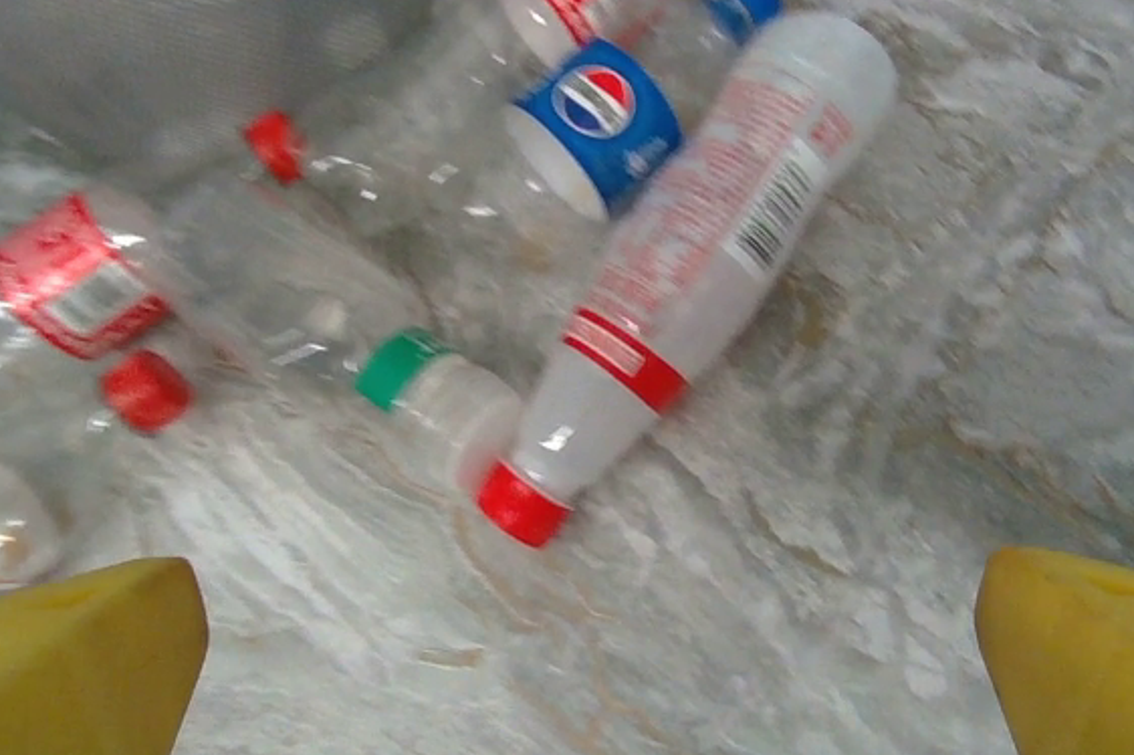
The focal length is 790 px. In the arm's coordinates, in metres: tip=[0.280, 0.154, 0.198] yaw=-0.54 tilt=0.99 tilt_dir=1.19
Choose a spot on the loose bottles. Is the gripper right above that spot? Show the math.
Loose bottles: pixel (683, 253)
Where the gripper would land: (727, 685)
Offset right in the image ≈ 0.002 m
Offset up in the image ≈ 0.120 m
Image right, in the arm's axes = (cos(yaw), sin(yaw)) = (cos(-0.54), sin(-0.54)) = (0.858, -0.514)
Image up, in the arm's axes = (-sin(yaw), cos(yaw)) = (0.514, 0.858)
Move = offset right × image right + offset up × image up = 0.002 × (0.858, -0.514) + 0.120 × (0.514, 0.858) = (0.063, 0.102) m
New position = tip + move = (0.280, 0.154) + (0.063, 0.102) = (0.343, 0.256) m
Length of the move = √(0.063² + 0.102²) = 0.120 m
Lined up (within 0.02 m)? 0.120 ≥ 0.02, so no
